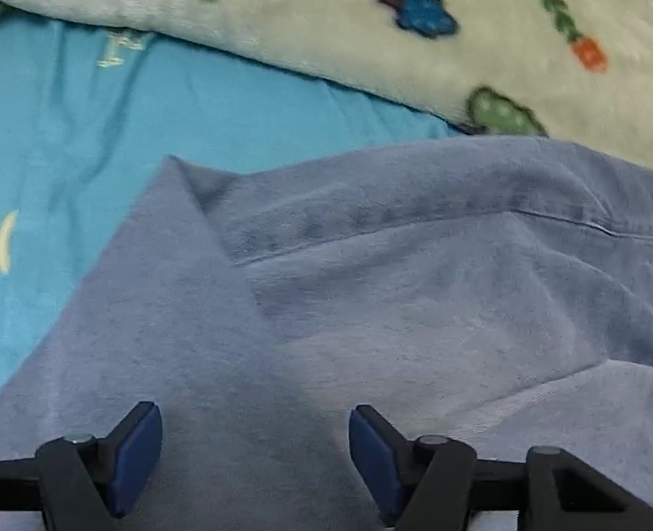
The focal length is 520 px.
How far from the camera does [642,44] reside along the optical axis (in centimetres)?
41.3

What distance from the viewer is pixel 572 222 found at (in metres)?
0.317

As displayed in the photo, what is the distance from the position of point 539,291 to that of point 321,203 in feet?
0.413

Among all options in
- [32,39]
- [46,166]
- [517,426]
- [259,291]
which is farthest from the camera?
[32,39]

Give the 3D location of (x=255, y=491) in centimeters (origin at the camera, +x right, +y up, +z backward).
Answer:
(-2.2, -7.3, -15.5)

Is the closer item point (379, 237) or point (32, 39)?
point (379, 237)

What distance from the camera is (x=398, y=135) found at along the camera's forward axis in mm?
343

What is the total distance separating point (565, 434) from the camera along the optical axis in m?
0.211

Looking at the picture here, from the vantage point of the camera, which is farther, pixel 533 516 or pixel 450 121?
pixel 450 121

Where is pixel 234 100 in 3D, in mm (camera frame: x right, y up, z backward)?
(-58, 110, -328)

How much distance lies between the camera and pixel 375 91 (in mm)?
348

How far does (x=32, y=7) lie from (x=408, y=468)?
0.401 m

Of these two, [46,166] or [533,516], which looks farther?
[46,166]

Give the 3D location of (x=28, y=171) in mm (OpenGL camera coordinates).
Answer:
(-176, 59, -270)

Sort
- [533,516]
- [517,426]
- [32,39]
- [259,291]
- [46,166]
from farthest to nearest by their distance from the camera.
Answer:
[32,39], [46,166], [259,291], [517,426], [533,516]

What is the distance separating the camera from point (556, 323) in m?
0.254

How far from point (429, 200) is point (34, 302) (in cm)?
21.7

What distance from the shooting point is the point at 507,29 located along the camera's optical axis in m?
0.353

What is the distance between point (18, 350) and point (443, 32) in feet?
1.111

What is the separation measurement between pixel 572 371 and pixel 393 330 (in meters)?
0.093

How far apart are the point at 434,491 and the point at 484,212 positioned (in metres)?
0.244

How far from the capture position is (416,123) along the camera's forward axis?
35.1cm

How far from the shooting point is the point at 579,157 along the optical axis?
1.082 feet
